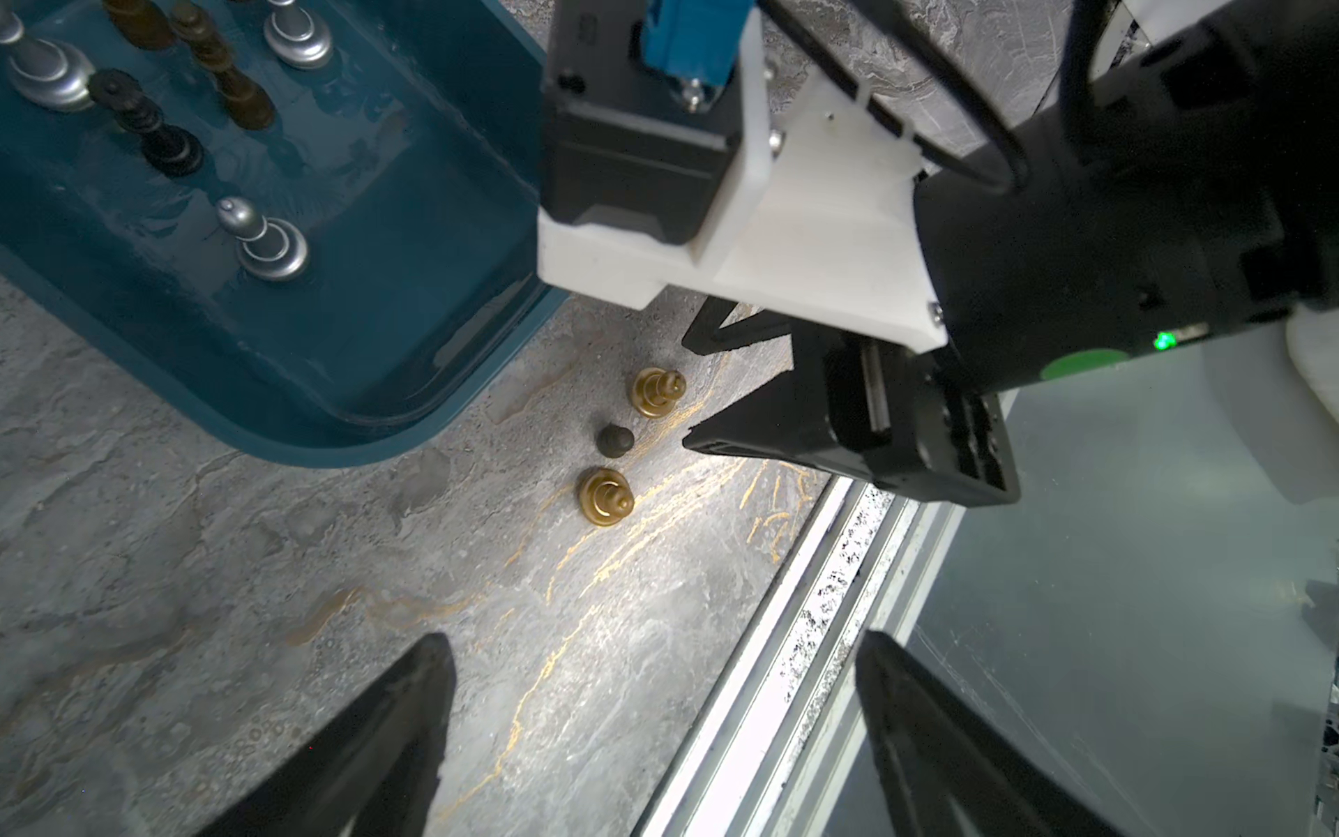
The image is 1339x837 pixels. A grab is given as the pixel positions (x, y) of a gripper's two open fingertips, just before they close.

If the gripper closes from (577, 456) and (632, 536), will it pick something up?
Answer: Yes

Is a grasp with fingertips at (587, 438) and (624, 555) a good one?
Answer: Yes

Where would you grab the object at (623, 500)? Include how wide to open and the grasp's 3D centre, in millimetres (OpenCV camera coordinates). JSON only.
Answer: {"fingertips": [[557, 500], [648, 492]], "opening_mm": 44, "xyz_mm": [-27, 45, 225]}

